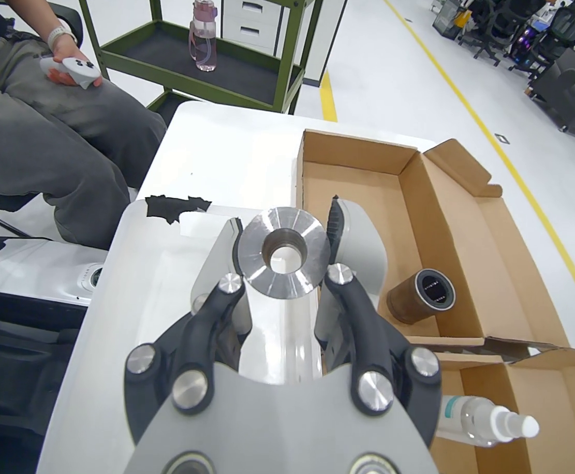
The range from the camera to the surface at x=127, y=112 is 54 cm.
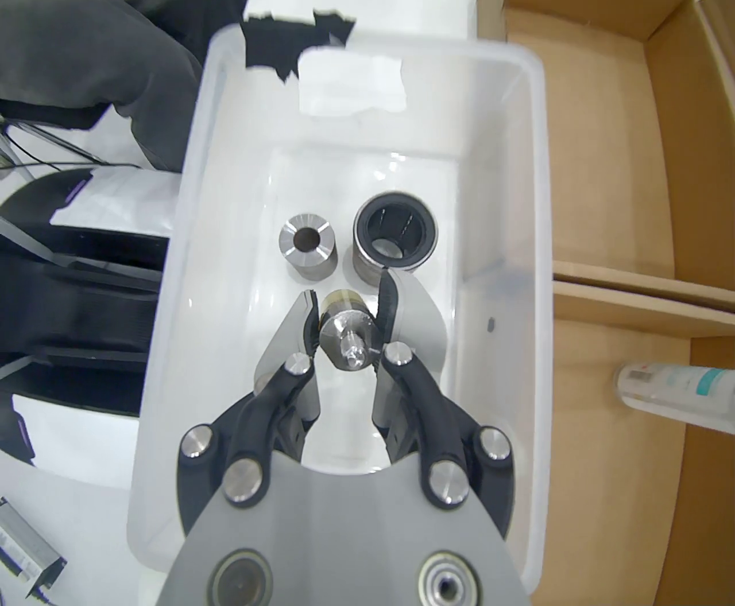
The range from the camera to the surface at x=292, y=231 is 19 cm.
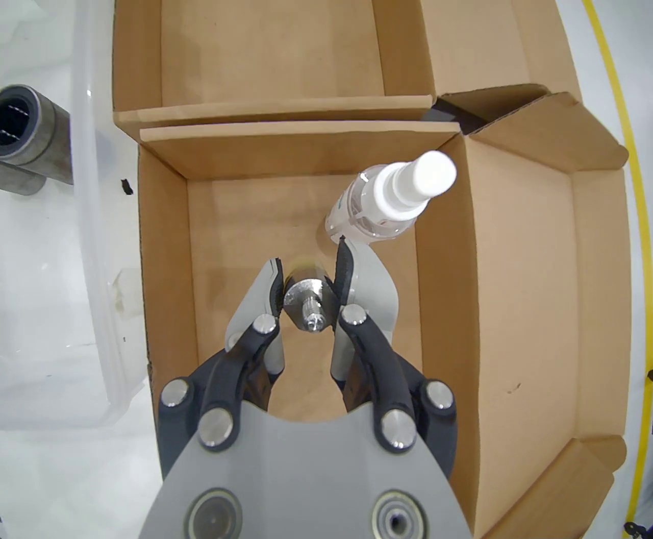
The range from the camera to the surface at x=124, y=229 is 15 cm.
